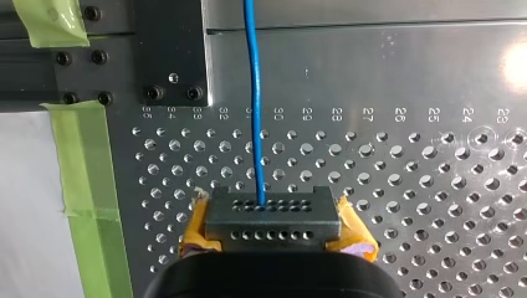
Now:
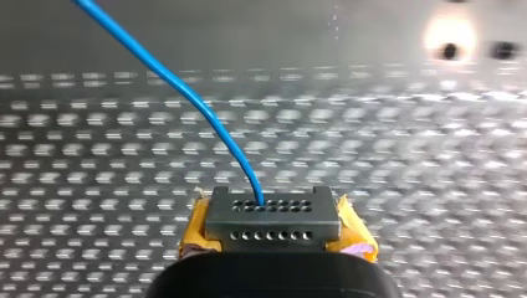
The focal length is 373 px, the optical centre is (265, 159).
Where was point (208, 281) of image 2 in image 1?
on the gripper
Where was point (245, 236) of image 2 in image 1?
moved
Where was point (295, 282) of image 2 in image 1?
on the gripper
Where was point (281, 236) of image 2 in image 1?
moved
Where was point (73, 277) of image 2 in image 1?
out of view
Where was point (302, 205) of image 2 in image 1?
on the gripper
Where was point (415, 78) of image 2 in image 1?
out of view
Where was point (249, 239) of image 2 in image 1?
moved
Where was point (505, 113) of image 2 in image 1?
out of view
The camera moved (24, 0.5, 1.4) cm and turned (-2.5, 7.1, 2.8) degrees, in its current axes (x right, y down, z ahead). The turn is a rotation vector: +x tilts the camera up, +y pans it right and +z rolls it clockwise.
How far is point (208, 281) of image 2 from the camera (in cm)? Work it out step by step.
In image 1: it moves with the camera, so can't triangulate
Estimated depth ~ 7.8 cm
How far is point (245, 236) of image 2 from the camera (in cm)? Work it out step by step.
In image 1: it moved, so can't triangulate
Estimated depth ~ 11.2 cm
